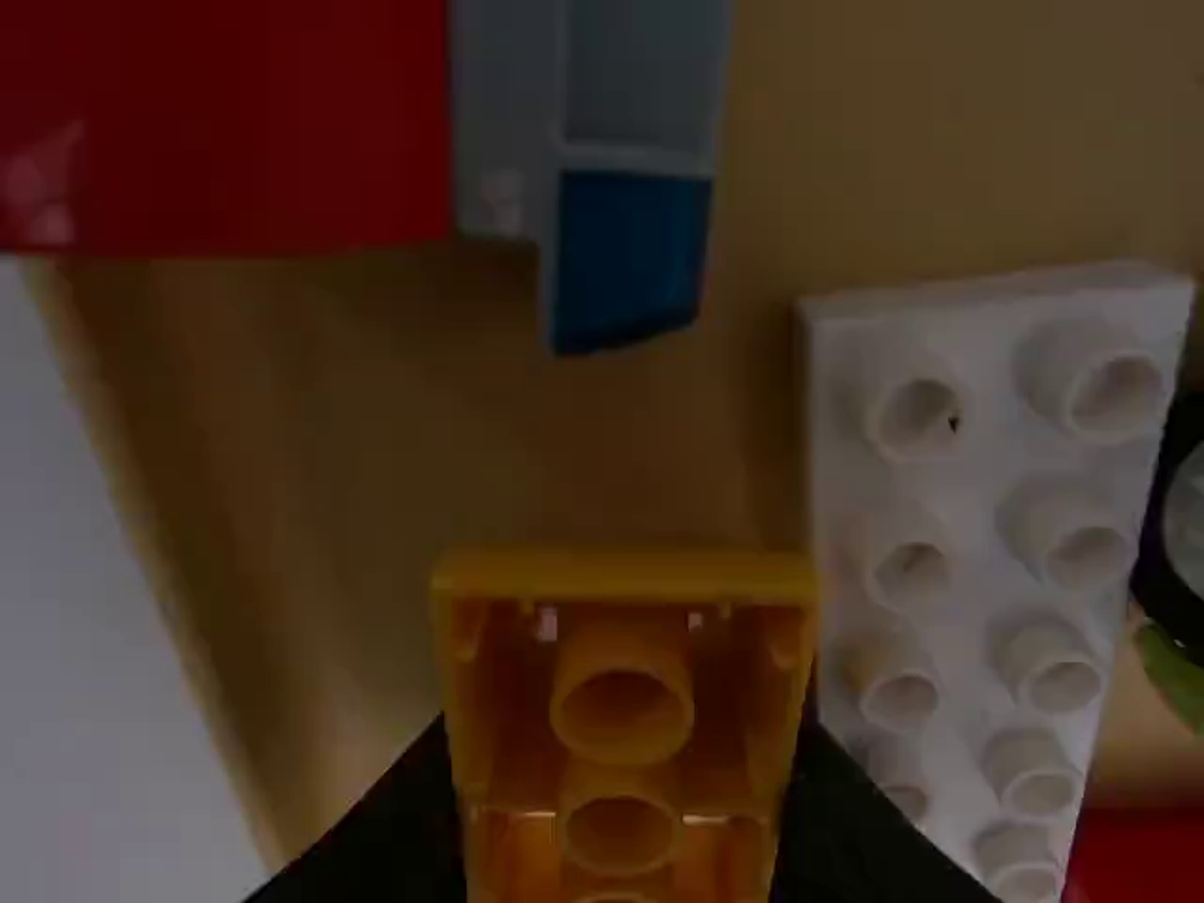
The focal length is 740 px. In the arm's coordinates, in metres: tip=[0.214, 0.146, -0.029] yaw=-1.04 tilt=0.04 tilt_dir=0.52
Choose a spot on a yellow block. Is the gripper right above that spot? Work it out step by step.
Yellow block: at (621, 631)
Going straight down, the gripper lands at: (621, 725)
Offset right in the image: about 0.000 m
Offset up in the image: about 0.029 m
Image right, in the arm's axes = (cos(yaw), sin(yaw)) = (cos(-1.04), sin(-1.04)) = (0.506, -0.862)
Image up, in the arm's axes = (-sin(yaw), cos(yaw)) = (0.862, 0.506)
Move = offset right * image right + offset up * image up = 0.000 * (0.506, -0.862) + 0.029 * (0.862, 0.506) = (0.025, 0.015) m
Target = tip + move = (0.214, 0.146) + (0.025, 0.015) = (0.239, 0.161) m
Length of the move = sqrt(0.025^2 + 0.015^2) = 0.029 m
Lined up (within 0.02 m)? 0.029 >= 0.02, so no
